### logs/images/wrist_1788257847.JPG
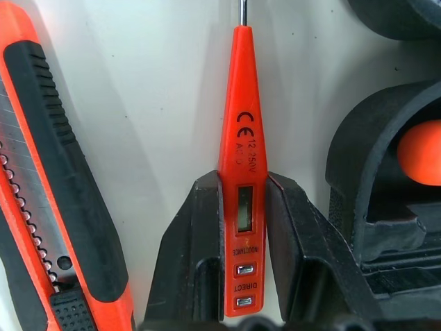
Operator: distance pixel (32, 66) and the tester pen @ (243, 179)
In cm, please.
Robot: From pixel (32, 66) to the tester pen @ (243, 179) it is 6.9 cm.
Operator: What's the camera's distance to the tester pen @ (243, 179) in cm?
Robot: The z-distance from the camera to the tester pen @ (243, 179) is 9.1 cm.
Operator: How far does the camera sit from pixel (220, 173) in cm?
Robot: The image puts pixel (220, 173) at a depth of 9.2 cm.
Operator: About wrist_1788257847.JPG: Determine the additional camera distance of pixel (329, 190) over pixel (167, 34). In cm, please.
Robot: Taking pixel (167, 34) as the reference, pixel (329, 190) is farther away by 2.4 cm.
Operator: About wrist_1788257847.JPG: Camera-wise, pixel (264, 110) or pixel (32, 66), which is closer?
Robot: The nearer to the camera, of pixel (264, 110) and pixel (32, 66), is pixel (32, 66).
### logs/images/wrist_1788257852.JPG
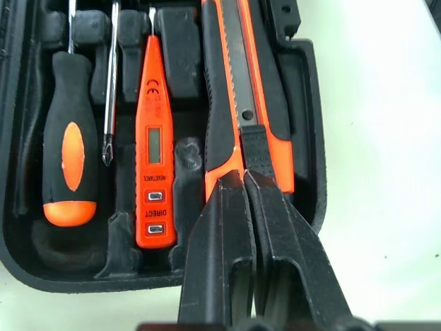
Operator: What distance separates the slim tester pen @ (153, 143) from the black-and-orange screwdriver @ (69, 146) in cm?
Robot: The segment joining the slim tester pen @ (153, 143) and the black-and-orange screwdriver @ (69, 146) has a length of 3.6 cm.
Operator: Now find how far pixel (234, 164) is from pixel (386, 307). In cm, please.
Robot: A straight line from pixel (386, 307) to pixel (234, 164) would be 10.6 cm long.
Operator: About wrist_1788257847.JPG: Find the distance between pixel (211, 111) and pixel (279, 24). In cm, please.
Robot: The direct distance between pixel (211, 111) and pixel (279, 24) works out to 3.6 cm.
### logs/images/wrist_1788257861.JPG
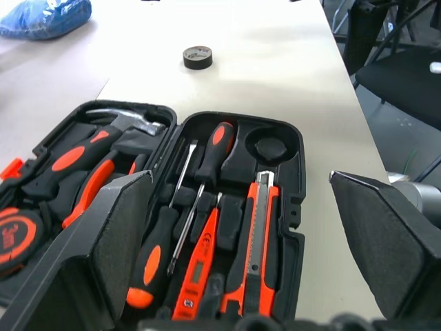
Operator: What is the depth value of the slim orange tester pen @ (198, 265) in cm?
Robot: The depth of the slim orange tester pen @ (198, 265) is 21.3 cm.
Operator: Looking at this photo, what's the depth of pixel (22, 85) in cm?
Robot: Measured from the camera, pixel (22, 85) is 45.8 cm away.
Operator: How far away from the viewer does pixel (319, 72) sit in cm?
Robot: From the lens, pixel (319, 72) is about 43.7 cm away.
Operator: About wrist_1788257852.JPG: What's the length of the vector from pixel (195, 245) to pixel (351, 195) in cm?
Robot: In the real scene, pixel (195, 245) and pixel (351, 195) are separated by 11.3 cm, point to point.
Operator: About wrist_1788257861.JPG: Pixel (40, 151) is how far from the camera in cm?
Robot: Pixel (40, 151) has a depth from the camera of 29.7 cm.
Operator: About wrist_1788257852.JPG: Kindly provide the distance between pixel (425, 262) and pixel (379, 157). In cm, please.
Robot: The estimated distance from pixel (379, 157) to pixel (425, 262) is 5.8 cm.
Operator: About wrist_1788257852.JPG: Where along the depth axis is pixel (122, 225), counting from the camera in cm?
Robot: The range from the camera to pixel (122, 225) is 12.2 cm.
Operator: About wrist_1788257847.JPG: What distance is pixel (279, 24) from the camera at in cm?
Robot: The z-distance from the camera to pixel (279, 24) is 9.1 cm.
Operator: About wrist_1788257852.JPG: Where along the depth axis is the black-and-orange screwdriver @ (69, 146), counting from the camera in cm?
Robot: From the lens, the black-and-orange screwdriver @ (69, 146) is about 12.2 cm away.
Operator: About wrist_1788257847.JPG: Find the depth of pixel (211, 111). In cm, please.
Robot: The distance between the lens and pixel (211, 111) is 9.6 cm.
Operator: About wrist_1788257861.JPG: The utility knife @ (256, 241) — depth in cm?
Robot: Measured from the camera, the utility knife @ (256, 241) is 22.1 cm away.
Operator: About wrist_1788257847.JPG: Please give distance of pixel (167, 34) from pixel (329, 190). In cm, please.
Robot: The distance separating pixel (167, 34) and pixel (329, 190) is roughly 8.4 cm.
